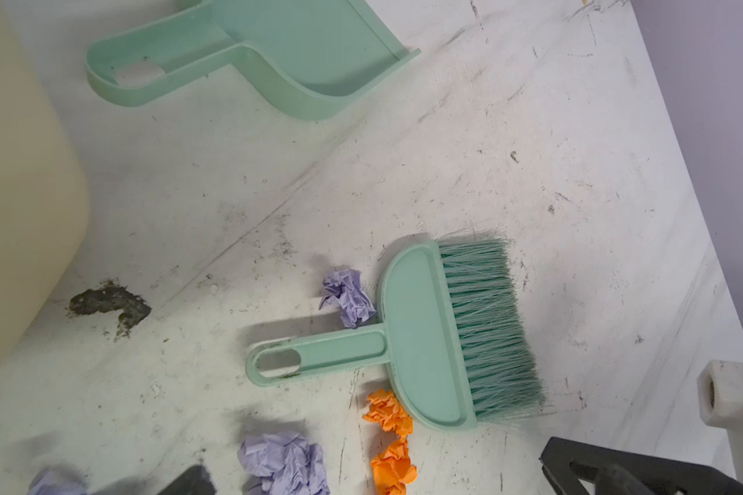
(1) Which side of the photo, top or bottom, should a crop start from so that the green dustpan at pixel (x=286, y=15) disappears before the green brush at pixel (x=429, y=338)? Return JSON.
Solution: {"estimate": "top"}
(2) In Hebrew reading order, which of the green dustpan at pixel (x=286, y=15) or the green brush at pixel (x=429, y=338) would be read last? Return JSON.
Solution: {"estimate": "the green dustpan"}
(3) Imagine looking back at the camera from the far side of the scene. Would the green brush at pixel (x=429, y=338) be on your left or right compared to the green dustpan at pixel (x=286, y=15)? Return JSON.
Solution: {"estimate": "left"}
